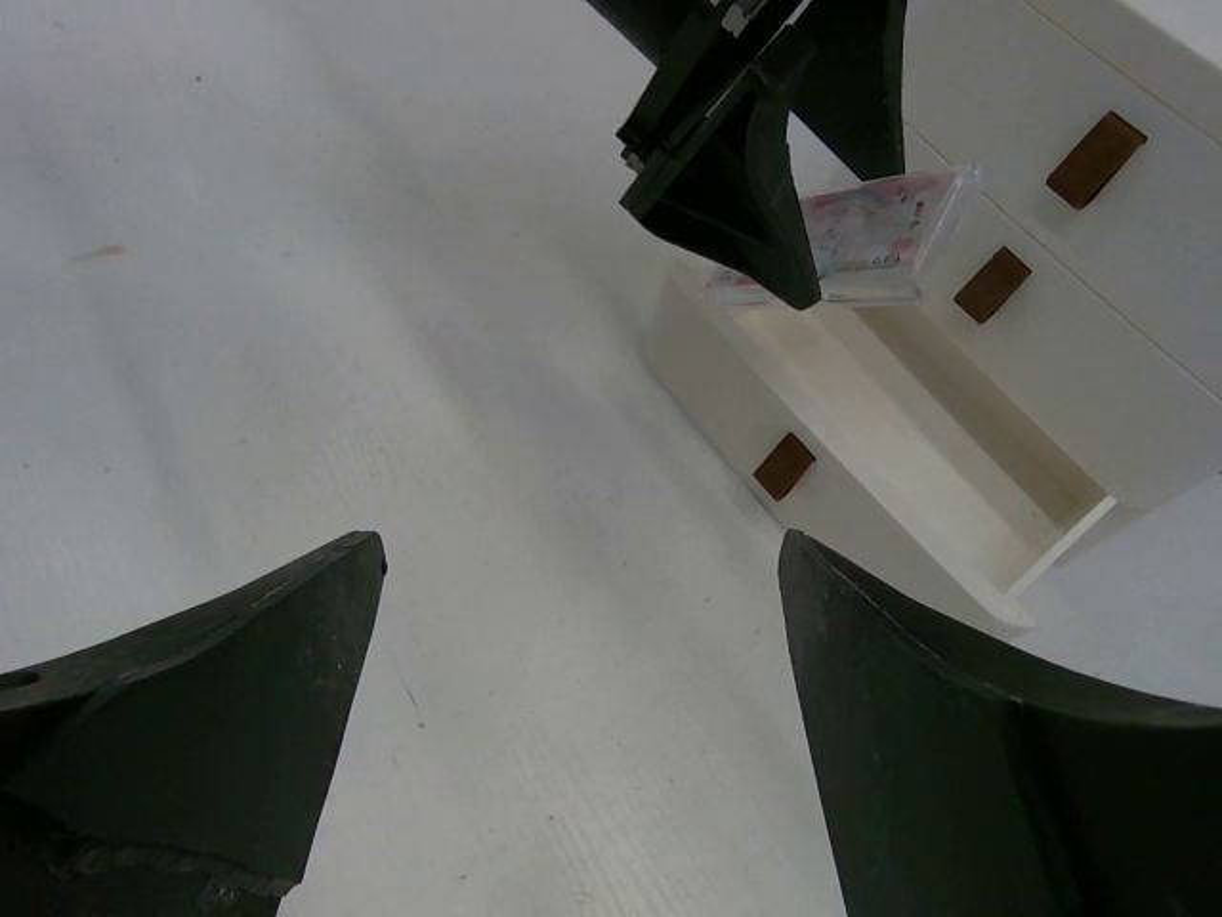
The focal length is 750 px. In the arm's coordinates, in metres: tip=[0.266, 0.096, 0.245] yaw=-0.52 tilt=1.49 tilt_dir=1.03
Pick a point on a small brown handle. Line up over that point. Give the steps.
Small brown handle: pixel (1114, 138)
Spot straight below the gripper: (501, 787)
Gap right in the picture ~ 0.226 m
Gap up in the picture ~ 0.226 m
Picture right, in the arm's axes = (cos(yaw), sin(yaw)) = (cos(-0.52), sin(-0.52)) = (0.868, -0.497)
Picture up, in the arm's axes = (-sin(yaw), cos(yaw)) = (0.497, 0.868)
Move = gap right * picture right + gap up * picture up = 0.226 * (0.868, -0.497) + 0.226 * (0.497, 0.868) = (0.308, 0.084) m
New position = tip + move = (0.266, 0.096) + (0.308, 0.084) = (0.574, 0.180) m
Distance to move = sqrt(0.308**2 + 0.084**2) = 0.319 m
Lined up to begin with (within 0.02 m)? 0.319 >= 0.02, so no
